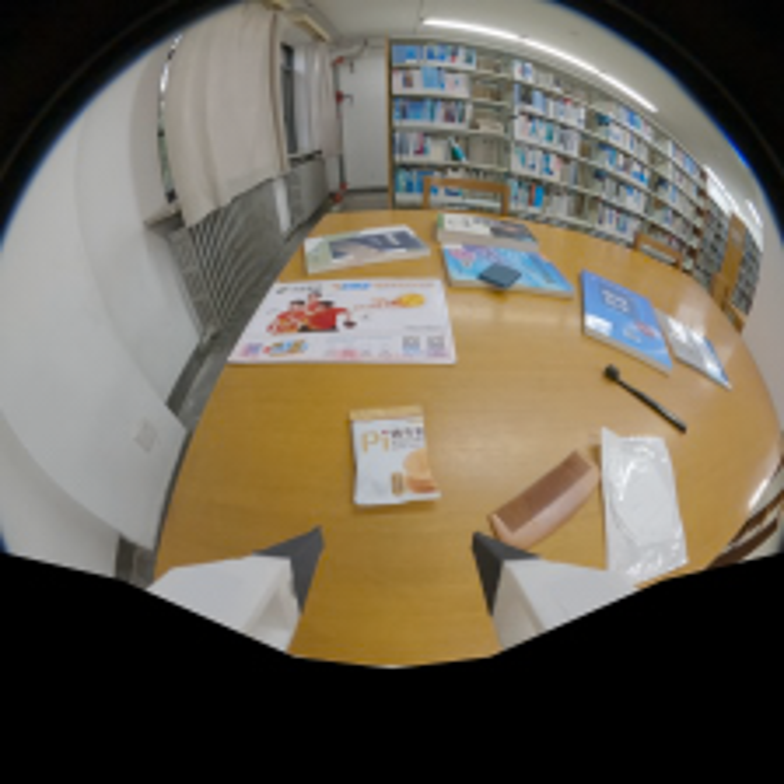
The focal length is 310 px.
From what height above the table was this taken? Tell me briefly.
The lens's height over the table is 27.0 cm.
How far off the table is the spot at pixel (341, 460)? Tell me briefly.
Measured up from the table, the spot at pixel (341, 460) is at 0.0 cm.
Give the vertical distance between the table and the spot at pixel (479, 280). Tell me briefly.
Relative to the table, the height of the spot at pixel (479, 280) is 1.6 cm.
